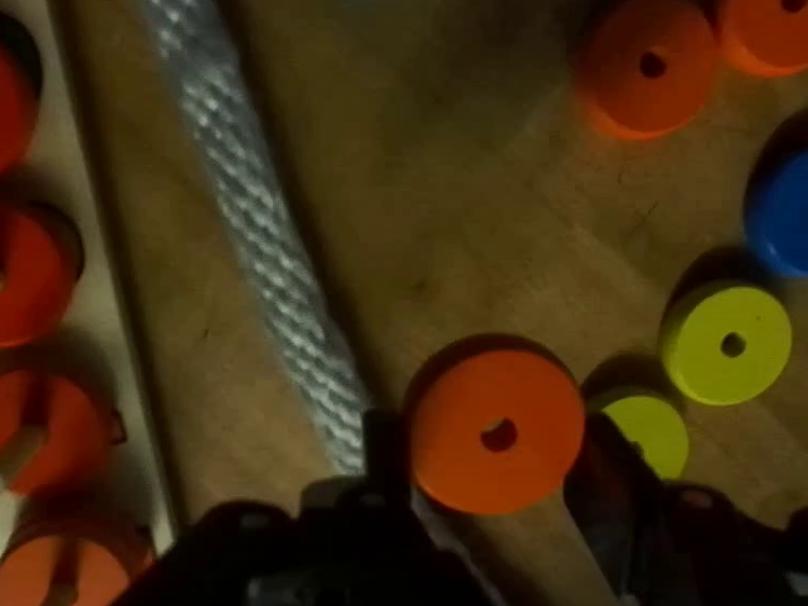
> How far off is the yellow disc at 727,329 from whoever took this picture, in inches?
The depth is 8.8 inches.
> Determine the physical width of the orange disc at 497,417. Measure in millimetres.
Close to 35 millimetres.
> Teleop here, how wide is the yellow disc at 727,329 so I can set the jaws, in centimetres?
Maybe 3.6 centimetres.
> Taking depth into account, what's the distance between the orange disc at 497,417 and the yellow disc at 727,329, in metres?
About 0.106 metres, straight-line.
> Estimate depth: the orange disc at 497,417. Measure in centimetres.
Estimated at 15.4 centimetres.
